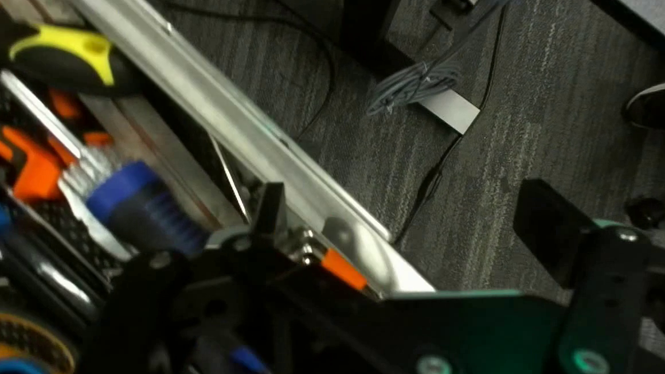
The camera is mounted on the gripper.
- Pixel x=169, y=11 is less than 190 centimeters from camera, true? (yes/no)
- yes
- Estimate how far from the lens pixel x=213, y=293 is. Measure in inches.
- about 3.9 inches
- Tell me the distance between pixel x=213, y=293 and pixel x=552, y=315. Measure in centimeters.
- about 7.4 centimeters
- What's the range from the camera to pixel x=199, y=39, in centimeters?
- about 108.2 centimeters
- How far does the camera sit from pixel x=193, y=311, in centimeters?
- about 9.9 centimeters
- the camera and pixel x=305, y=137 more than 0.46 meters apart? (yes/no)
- yes
